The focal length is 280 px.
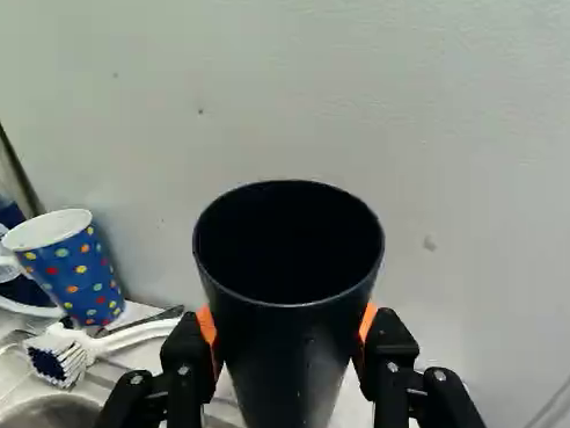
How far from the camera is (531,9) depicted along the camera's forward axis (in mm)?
163

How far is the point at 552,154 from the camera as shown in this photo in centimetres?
17.9

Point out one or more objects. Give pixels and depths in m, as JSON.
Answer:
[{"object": "spotted mug", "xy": [78, 274], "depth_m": 0.312}]

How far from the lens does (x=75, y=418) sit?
0.905ft

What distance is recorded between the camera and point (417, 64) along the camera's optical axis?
187 mm

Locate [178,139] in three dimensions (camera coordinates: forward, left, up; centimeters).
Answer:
(26.4, 9.7, 6.7)

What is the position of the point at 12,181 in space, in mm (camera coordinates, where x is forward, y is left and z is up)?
(363, 356, 42)

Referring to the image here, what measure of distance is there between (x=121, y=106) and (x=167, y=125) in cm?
5.1

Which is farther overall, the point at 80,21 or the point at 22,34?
the point at 22,34

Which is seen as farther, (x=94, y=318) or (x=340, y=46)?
(x=94, y=318)

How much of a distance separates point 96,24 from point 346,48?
0.208 meters

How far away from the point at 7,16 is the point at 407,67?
14.13 inches

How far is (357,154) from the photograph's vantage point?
0.716ft

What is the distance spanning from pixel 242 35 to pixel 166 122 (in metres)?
0.101

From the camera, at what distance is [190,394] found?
0.339 feet

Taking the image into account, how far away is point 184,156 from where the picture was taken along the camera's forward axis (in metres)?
0.270

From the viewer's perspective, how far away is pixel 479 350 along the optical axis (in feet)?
0.826

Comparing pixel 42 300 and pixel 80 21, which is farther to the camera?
pixel 42 300
